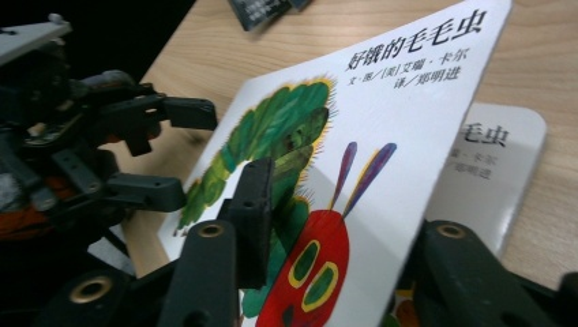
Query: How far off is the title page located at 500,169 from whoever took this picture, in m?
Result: That's 0.110m.
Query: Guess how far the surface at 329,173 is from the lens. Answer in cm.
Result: Maybe 9.3cm.
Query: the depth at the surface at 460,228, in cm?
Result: It's roughly 7.0cm from the lens.
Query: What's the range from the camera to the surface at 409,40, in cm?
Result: Roughly 9.3cm.
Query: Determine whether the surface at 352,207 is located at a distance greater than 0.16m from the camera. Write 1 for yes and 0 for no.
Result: 0
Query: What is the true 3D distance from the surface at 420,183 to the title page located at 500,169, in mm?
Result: approx 63mm
